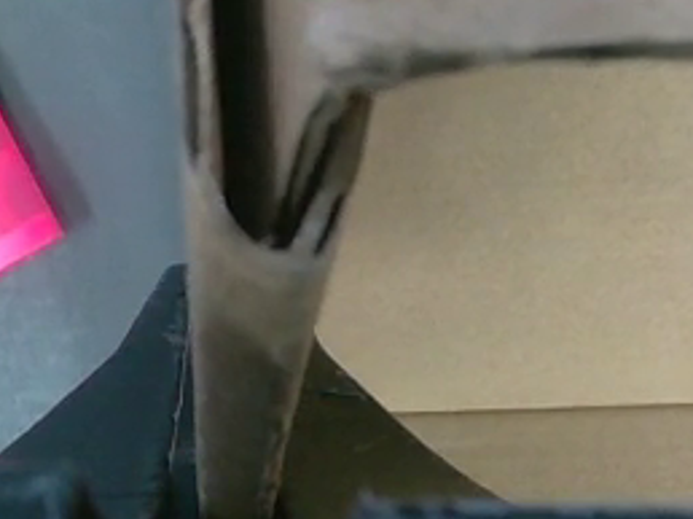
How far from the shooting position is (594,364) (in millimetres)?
214

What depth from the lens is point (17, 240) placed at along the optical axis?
0.21 m

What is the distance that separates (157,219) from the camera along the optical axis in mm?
224

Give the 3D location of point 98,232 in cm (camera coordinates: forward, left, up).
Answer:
(22.3, 5.4, 0.6)

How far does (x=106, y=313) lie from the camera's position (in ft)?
0.74

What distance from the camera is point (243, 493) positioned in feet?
0.24

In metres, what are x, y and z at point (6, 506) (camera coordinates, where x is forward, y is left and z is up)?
(0.034, 0.011, -0.008)

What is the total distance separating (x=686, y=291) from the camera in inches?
7.69

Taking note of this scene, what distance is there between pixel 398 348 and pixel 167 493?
0.418 feet

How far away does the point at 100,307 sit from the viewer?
225mm

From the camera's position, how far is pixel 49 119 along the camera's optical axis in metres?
0.22

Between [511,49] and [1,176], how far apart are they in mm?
176

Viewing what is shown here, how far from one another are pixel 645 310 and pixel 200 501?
13.8 centimetres

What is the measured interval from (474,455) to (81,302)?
8.8 cm

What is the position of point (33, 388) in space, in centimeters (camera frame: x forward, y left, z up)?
(22.5, 6.8, -2.8)

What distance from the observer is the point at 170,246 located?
0.735ft

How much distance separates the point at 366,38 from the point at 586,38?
10 mm
